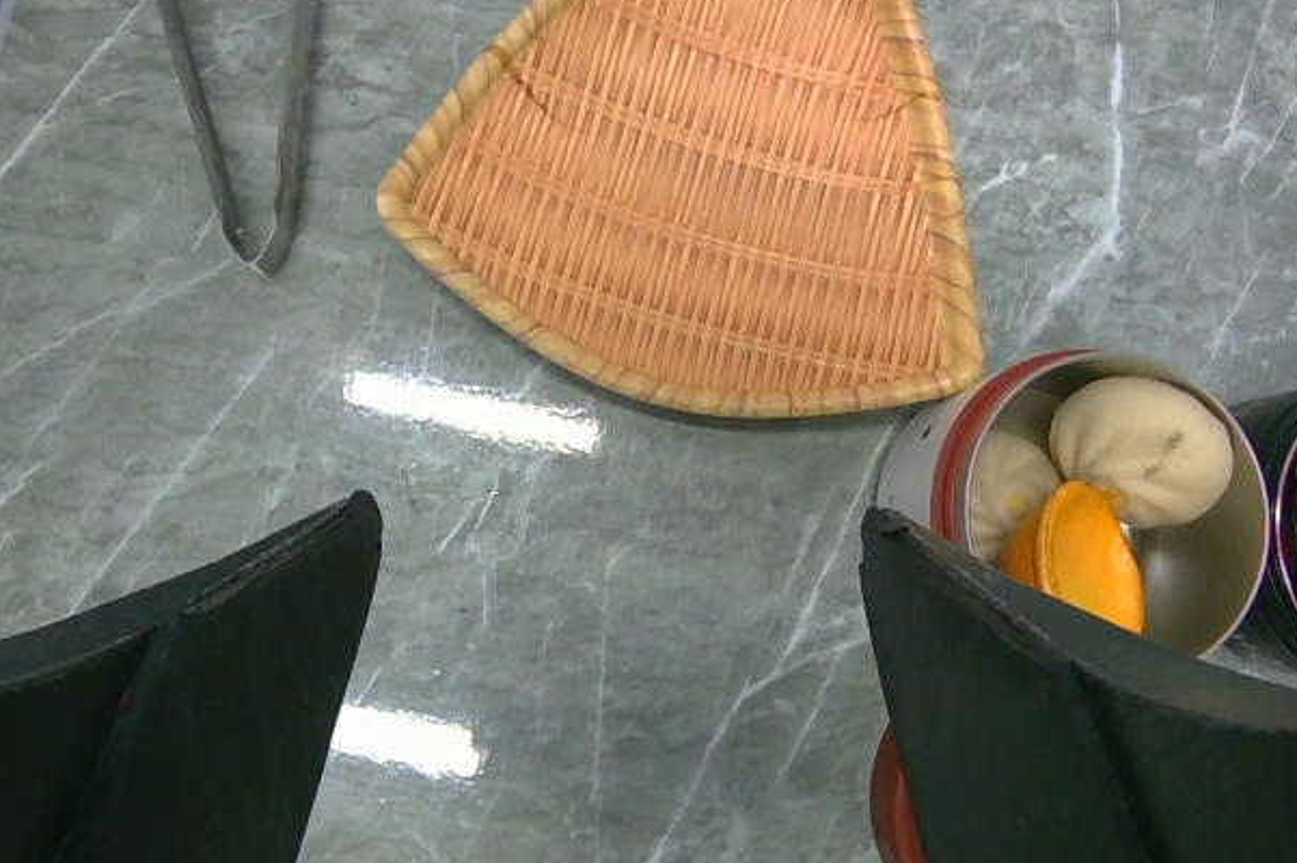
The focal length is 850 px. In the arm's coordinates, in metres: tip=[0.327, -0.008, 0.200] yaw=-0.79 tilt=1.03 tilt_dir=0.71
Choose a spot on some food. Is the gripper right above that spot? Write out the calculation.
Food: at (1131, 436)
Going straight down, the gripper lands at: (575, 535)
Offset right in the picture ≈ 0.182 m
Offset up in the picture ≈ 0.035 m
Picture right, in the arm's axes = (cos(yaw), sin(yaw)) = (cos(-0.79), sin(-0.79)) = (0.704, -0.710)
Picture up, in the arm's axes = (-sin(yaw), cos(yaw)) = (0.710, 0.704)
Move = offset right × picture right + offset up × picture up = 0.182 × (0.704, -0.710) + 0.035 × (0.710, 0.704) = (0.153, -0.105) m
Target = tip + move = (0.327, -0.008) + (0.153, -0.105) = (0.480, -0.113) m
Distance to move = √(0.153² + (-0.105)²) = 0.186 m
Lined up (within 0.02 m)? 0.186 ≥ 0.02, so no
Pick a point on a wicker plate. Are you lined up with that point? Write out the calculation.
Wicker plate: at (685, 180)
Going straight down, the gripper lands at: (575, 535)
Offset right in the picture ≈ 0.040 m
Offset up in the picture ≈ 0.144 m
Picture right, in the arm's axes = (cos(yaw), sin(yaw)) = (cos(-0.79), sin(-0.79)) = (0.704, -0.710)
Picture up, in the arm's axes = (-sin(yaw), cos(yaw)) = (0.710, 0.704)
Move = offset right × picture right + offset up × picture up = 0.040 × (0.704, -0.710) + 0.144 × (0.710, 0.704) = (0.130, 0.073) m
Target = tip + move = (0.327, -0.008) + (0.130, 0.073) = (0.457, 0.065) m
Distance to move = √(0.130² + 0.073²) = 0.149 m
Lined up (within 0.02 m)? 0.149 ≥ 0.02, so no
